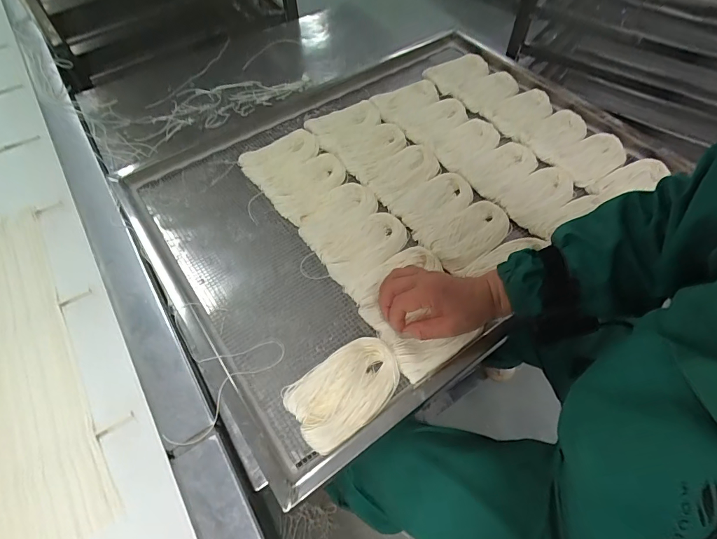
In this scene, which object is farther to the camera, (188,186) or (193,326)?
(188,186)

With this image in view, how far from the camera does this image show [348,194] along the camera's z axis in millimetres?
674

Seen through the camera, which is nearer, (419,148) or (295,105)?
(419,148)

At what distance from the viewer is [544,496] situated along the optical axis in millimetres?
432

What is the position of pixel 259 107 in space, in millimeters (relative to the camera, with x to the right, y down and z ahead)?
(-209, -341, 849)

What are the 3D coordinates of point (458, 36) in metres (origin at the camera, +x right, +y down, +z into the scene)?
(0.253, -0.592, 1.023)

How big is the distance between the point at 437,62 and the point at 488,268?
655 millimetres

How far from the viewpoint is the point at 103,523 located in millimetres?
417

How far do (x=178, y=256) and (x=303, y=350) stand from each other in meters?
0.253

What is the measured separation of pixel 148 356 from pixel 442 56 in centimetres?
94.9

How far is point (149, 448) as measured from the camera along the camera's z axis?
0.451 m

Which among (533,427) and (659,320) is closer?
(659,320)

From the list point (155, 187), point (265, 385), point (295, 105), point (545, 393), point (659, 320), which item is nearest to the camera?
point (659, 320)

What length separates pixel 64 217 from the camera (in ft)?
2.051

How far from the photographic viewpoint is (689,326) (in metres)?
0.279

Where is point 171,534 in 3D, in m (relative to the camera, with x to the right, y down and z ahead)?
(-0.190, 0.269, 0.410)

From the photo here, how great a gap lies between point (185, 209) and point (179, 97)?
323mm

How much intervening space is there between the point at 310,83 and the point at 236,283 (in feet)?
1.820

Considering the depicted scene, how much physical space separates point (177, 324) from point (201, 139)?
1.231ft

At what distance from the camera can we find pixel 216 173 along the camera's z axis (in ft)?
2.351

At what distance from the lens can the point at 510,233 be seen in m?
0.628

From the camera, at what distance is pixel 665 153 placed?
27.97 inches

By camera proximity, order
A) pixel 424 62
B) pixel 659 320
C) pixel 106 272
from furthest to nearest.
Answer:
pixel 424 62, pixel 106 272, pixel 659 320
